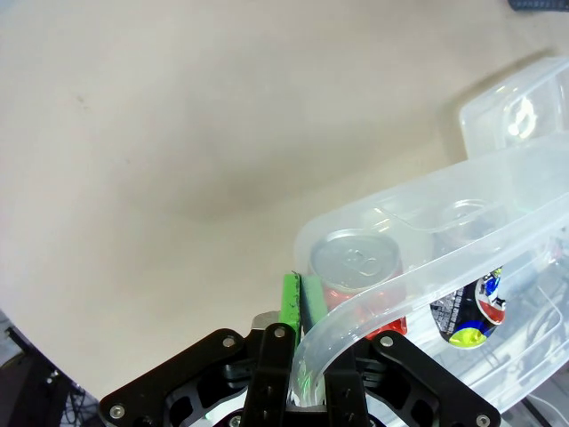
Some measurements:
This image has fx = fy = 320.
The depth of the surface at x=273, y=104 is 33.4 cm.
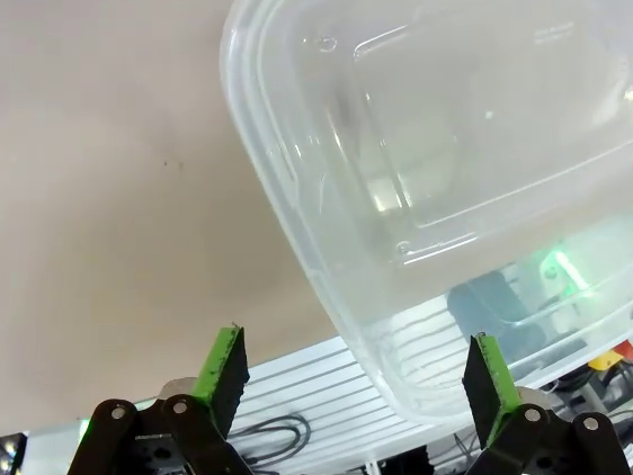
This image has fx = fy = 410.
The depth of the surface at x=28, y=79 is 16.5 cm.
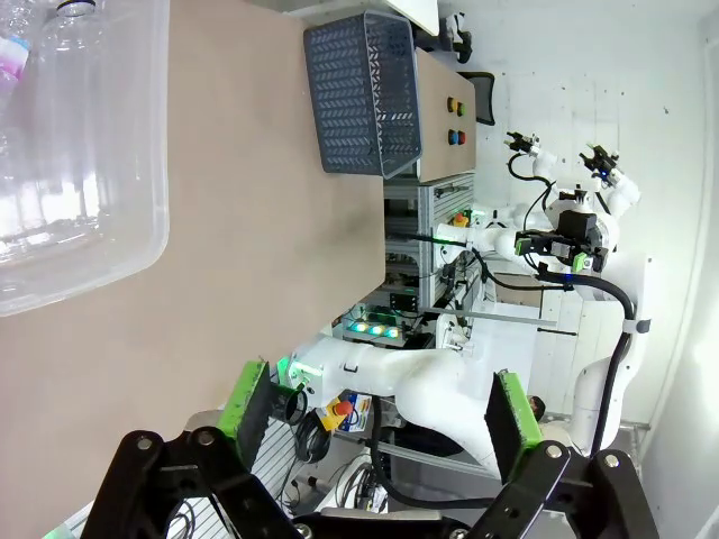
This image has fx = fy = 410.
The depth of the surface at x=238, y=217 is 57.9 cm.
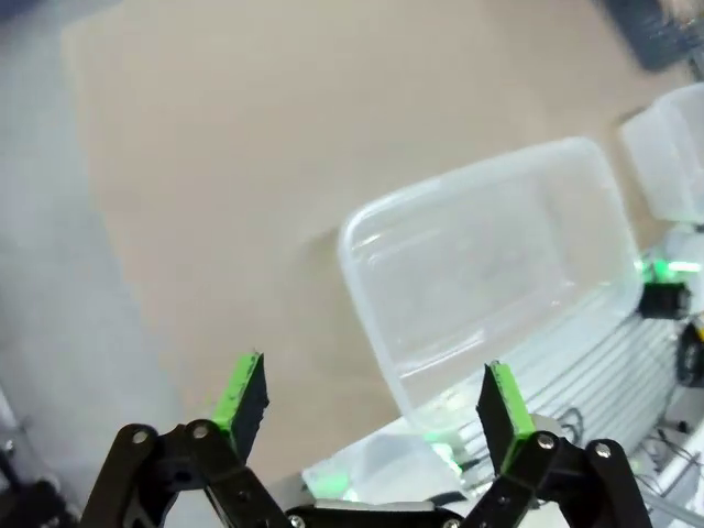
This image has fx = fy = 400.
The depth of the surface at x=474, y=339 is 44.2 cm.
